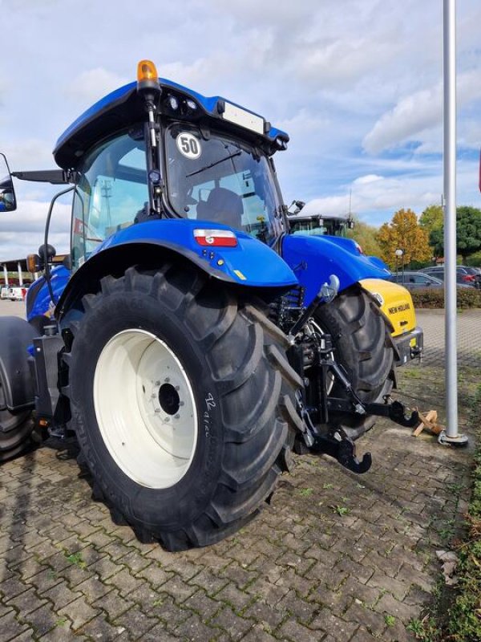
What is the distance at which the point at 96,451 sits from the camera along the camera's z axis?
261 cm

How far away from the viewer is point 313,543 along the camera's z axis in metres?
2.46

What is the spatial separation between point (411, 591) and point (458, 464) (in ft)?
5.35

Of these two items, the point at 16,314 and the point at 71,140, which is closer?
the point at 71,140

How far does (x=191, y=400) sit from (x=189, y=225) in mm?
847

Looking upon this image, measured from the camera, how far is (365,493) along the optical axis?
3008mm

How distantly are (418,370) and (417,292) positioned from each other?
35.5 feet

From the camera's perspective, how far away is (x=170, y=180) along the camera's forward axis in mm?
2680

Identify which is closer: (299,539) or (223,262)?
(223,262)

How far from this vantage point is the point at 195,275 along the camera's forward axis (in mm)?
2176

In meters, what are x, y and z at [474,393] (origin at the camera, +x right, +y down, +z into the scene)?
(2.78, 0.86, 5.39)

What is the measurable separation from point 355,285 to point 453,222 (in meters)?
1.15

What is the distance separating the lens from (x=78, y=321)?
283 cm

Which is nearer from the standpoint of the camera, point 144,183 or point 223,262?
point 223,262

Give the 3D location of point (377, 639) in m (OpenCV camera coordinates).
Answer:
(0.55, 1.28, 1.83)

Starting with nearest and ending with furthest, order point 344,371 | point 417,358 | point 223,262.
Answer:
point 223,262 → point 344,371 → point 417,358

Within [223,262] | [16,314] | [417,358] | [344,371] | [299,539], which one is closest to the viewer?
[223,262]

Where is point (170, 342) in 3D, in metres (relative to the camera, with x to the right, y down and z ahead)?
(-0.34, 0.10, 2.19)

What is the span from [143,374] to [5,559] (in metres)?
1.20

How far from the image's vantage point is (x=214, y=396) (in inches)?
80.1

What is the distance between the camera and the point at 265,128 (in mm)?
3246

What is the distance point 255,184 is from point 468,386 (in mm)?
4087

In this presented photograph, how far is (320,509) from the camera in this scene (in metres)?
2.79
